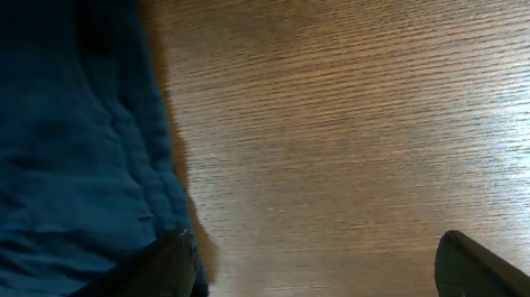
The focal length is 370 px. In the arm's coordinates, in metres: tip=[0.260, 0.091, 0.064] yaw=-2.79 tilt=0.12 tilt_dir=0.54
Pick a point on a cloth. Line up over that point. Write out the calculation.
Cloth: at (72, 195)
Where the gripper would land: (335, 119)
Gap right in the picture ≈ -0.148 m
Gap up in the picture ≈ -0.057 m
Picture right, in the arm's axes = (cos(yaw), sin(yaw)) = (cos(-2.79), sin(-2.79)) = (-0.939, -0.344)
Picture up, in the arm's axes = (-sin(yaw), cos(yaw)) = (0.344, -0.939)
Move = gap right × picture right + gap up × picture up = -0.148 × (-0.939, -0.344) + (-0.057) × (0.344, -0.939) = (0.119, 0.104) m
Goal = tip + move = (0.260, 0.091) + (0.119, 0.104) = (0.379, 0.195) m
Length of the move = √(0.119² + 0.104²) = 0.158 m
Lined up before moving (within 0.02 m)? 0.158 ≥ 0.02, so no
